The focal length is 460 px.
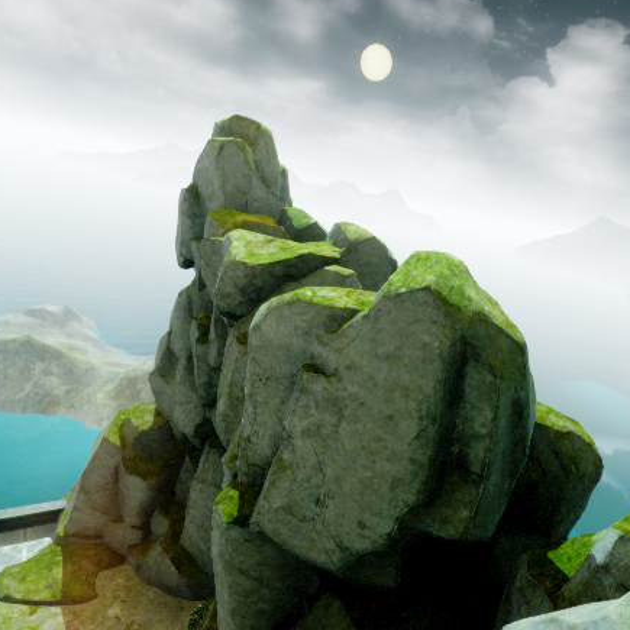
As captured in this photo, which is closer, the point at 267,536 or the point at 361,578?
the point at 361,578

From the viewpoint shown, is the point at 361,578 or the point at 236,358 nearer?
the point at 361,578

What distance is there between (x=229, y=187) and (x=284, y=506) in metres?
13.3

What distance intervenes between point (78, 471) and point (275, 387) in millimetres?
48720

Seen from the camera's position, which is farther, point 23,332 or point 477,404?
point 23,332

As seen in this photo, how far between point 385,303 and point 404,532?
3.72m

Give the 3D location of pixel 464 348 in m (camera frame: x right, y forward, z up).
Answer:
(2.30, 6.85, -0.52)

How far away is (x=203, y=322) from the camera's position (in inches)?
762

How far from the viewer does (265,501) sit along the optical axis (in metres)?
8.17

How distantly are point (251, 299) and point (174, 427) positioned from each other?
44.3 ft

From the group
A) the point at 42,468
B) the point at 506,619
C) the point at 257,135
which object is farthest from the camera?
the point at 42,468

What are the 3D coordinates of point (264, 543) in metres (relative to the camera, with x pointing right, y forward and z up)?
(-0.92, 8.51, -4.31)

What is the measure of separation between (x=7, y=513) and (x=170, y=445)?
852 cm

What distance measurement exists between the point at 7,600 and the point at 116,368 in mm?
47535

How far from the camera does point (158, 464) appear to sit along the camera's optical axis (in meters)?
23.3

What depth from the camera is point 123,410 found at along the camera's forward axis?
80.2 ft

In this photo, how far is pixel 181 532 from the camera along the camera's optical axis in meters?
21.5

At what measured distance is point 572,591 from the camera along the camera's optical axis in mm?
6720

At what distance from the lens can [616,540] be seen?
6378mm

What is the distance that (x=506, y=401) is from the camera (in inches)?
278

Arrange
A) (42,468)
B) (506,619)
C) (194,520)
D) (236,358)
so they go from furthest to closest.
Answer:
(42,468) → (194,520) → (236,358) → (506,619)

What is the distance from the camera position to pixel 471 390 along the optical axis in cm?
701

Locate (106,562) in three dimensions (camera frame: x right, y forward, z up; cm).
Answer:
(-960, 2185, -1160)
